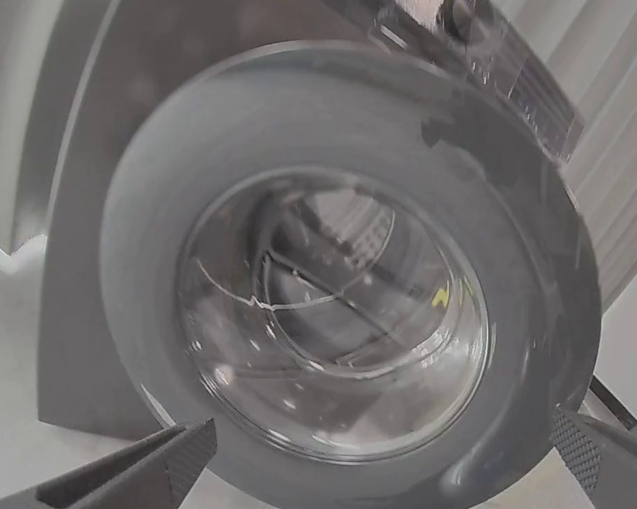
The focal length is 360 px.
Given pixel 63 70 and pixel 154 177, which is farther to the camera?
pixel 63 70

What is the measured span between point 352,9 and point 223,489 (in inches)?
29.30

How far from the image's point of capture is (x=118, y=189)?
32.0 centimetres

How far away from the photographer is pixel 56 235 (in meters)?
0.345

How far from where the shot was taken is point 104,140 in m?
0.309

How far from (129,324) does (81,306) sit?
0.277ft

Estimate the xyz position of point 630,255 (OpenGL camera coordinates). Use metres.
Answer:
(1.864, -0.024, -1.664)

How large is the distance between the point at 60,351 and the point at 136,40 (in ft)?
1.290

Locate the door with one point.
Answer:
[351,276]

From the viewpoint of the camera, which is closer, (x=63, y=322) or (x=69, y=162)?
(x=69, y=162)

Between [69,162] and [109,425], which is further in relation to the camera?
[109,425]

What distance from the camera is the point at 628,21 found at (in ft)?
2.438

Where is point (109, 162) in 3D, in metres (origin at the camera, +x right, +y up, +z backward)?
(-0.204, 0.086, -0.322)

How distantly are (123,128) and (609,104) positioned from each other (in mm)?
1408

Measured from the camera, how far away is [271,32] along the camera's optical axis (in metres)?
0.290

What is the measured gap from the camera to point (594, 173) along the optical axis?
1127mm

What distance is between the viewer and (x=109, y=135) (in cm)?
30.8

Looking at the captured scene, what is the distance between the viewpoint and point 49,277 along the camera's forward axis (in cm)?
36.8
